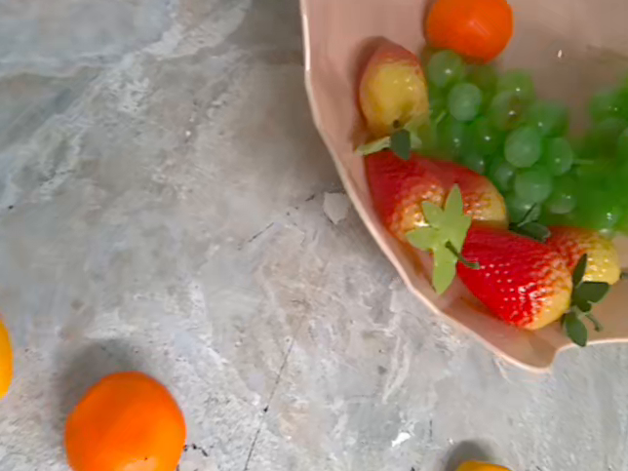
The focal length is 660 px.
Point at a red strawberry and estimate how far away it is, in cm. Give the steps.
Position in the image: (518, 277)
Opposite edges: (463, 260), (570, 299)
Apparent size = sqrt((570 - 463)^2 + (299 - 260)^2) = 114 px
Actual size: about 5.2 cm
Depth = focal length * actual size / apparent size = 660 * 5.2 / 114 = 30.1 cm
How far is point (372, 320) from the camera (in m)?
0.322
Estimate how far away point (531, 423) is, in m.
0.362
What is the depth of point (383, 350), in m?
0.323
